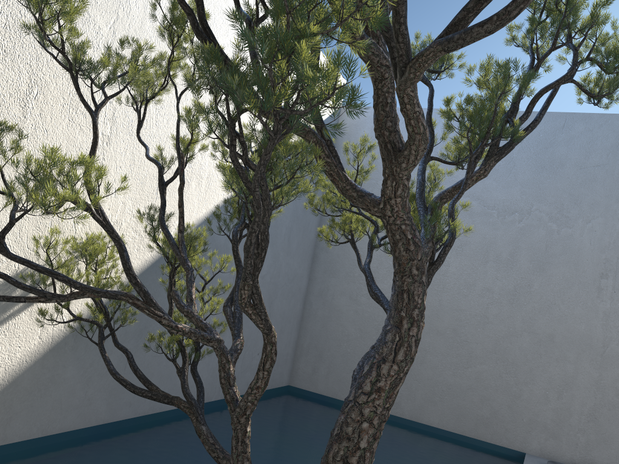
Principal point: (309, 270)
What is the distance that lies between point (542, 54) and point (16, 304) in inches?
98.5

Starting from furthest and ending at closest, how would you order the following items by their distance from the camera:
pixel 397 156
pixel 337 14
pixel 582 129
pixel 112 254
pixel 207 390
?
pixel 582 129
pixel 207 390
pixel 112 254
pixel 397 156
pixel 337 14

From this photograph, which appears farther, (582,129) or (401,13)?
(582,129)

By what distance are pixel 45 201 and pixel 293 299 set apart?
3.61 m

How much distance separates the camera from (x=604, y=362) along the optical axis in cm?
406

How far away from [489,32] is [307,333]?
421 cm

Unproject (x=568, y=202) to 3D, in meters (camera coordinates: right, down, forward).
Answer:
(2.07, -0.54, 4.27)

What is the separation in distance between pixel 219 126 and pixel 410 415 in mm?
3716

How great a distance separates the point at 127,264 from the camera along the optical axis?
181cm

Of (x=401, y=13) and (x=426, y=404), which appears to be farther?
(x=426, y=404)

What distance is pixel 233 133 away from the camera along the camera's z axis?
143 cm

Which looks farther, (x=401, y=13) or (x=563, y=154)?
(x=563, y=154)

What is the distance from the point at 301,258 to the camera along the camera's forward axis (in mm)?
4955

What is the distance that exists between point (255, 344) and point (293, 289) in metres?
0.71

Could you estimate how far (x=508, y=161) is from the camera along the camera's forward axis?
4.49 meters

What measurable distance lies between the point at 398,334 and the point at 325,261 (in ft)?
11.0

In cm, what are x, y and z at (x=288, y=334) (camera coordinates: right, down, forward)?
(-20, 59, 495)

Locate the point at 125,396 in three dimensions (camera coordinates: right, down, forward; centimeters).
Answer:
(-109, 74, 316)

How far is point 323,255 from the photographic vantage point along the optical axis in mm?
5121

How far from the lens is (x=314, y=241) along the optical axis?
513 cm

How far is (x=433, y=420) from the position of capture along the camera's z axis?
14.9ft

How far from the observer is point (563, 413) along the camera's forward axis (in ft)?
13.6

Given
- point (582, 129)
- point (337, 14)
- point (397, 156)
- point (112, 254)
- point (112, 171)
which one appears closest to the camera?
point (337, 14)
